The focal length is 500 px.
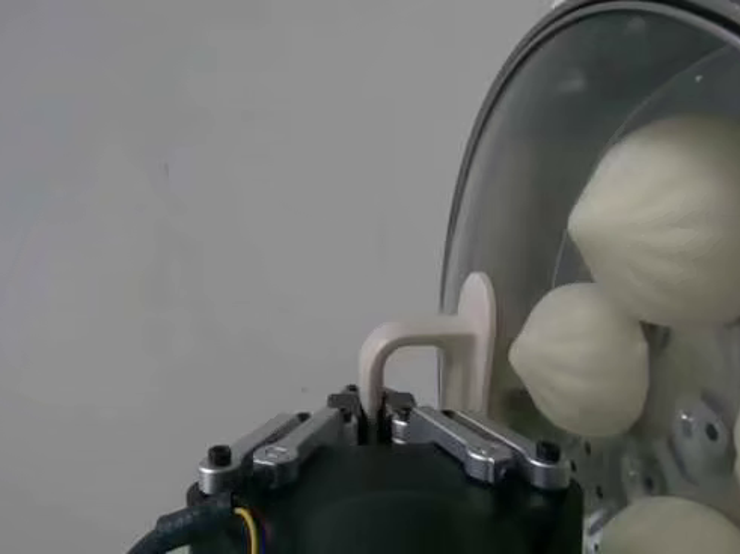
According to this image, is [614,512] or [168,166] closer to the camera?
[614,512]

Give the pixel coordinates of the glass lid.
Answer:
[526, 152]

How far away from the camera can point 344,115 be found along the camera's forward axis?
503 millimetres

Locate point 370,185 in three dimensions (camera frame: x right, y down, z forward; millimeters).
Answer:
(-1, -93, 510)

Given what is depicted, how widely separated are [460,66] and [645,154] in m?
0.369

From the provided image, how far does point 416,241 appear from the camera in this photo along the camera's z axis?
51.8 centimetres

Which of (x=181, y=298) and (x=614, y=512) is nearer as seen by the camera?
(x=614, y=512)

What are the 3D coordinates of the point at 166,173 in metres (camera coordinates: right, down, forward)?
(-0.206, -0.104, 0.488)

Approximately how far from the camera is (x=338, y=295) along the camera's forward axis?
512mm

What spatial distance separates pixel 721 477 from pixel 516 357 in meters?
0.095

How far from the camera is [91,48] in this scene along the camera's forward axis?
473mm

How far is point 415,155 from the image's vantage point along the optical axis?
513mm

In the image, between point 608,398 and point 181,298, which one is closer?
point 608,398

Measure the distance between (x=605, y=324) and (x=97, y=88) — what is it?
0.497 m

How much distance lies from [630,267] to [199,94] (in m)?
0.441

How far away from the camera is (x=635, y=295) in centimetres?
19.1

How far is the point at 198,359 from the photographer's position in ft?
1.637

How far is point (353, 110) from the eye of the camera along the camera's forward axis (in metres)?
0.504
